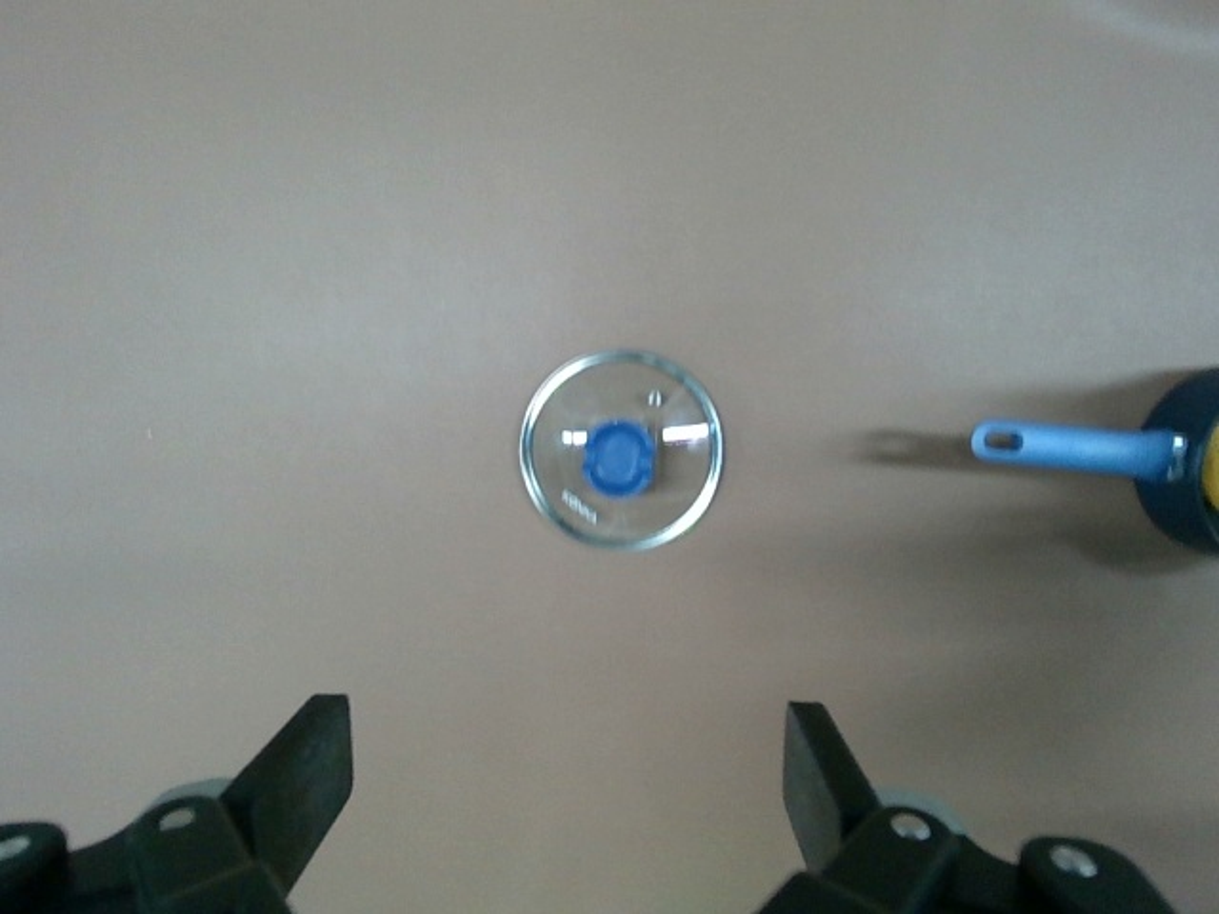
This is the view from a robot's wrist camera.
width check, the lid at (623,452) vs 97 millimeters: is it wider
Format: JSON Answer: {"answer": true}
